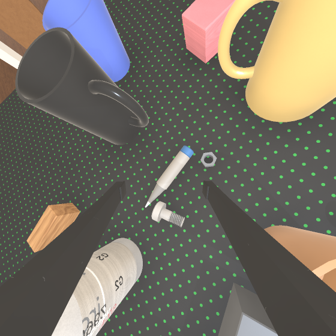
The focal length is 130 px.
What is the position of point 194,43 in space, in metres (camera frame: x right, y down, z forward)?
(0.034, -0.162, 0.170)

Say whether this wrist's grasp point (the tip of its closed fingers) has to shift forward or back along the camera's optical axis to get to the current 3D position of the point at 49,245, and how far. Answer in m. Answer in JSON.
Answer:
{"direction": "back", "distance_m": 0.080}

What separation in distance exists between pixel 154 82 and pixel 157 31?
0.09 m

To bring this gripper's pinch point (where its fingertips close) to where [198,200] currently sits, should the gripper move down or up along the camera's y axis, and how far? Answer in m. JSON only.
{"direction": "down", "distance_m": 0.019}

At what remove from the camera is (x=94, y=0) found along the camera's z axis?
137 mm

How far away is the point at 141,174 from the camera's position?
18.4cm

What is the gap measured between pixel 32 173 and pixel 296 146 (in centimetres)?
41.2

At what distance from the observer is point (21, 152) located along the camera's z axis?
0.27 m

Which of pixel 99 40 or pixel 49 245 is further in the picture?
pixel 99 40

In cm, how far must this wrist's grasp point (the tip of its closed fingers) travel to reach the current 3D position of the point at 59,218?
15.6

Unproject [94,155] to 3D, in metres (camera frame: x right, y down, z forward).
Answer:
(-0.120, -0.020, 0.213)

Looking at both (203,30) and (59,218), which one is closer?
(203,30)

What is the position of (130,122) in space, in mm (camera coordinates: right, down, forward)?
(-47, -58, 166)

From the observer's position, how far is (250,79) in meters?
0.14

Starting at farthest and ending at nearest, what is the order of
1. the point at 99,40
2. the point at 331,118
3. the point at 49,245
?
the point at 99,40 > the point at 331,118 > the point at 49,245

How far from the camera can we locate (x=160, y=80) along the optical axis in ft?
0.65

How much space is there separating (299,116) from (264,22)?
13.7 centimetres

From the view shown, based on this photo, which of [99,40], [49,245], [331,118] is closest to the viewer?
[49,245]

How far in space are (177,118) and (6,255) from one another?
386 mm

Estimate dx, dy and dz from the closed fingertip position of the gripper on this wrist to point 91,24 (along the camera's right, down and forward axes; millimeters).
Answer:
(-81, -179, 5)

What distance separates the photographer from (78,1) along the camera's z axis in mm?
169

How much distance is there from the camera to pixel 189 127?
17.4cm

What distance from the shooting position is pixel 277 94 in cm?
11.5

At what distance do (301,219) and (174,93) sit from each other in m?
0.21

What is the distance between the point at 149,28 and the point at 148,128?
17.8 centimetres

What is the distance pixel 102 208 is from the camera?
9.1 cm
